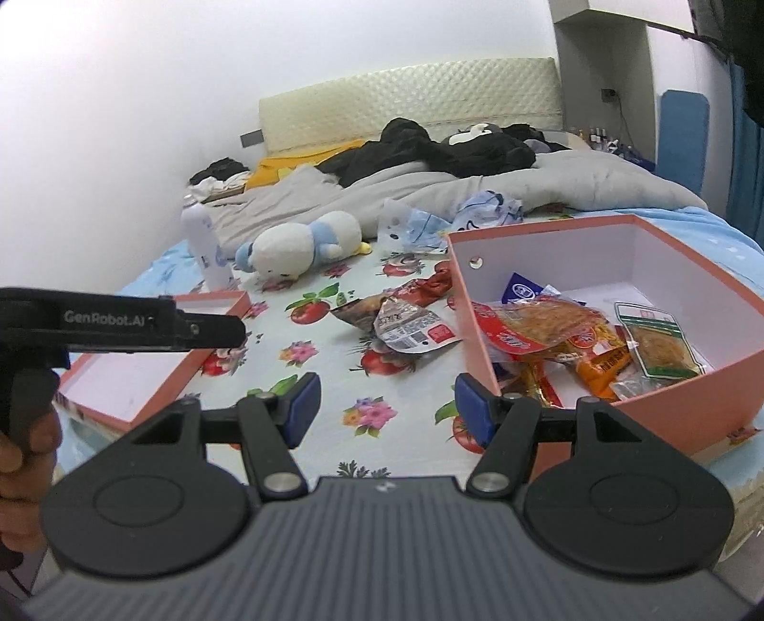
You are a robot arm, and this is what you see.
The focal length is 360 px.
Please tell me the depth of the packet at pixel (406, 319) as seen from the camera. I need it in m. 0.462
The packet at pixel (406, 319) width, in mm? 99
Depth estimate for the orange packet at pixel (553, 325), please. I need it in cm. 36.1
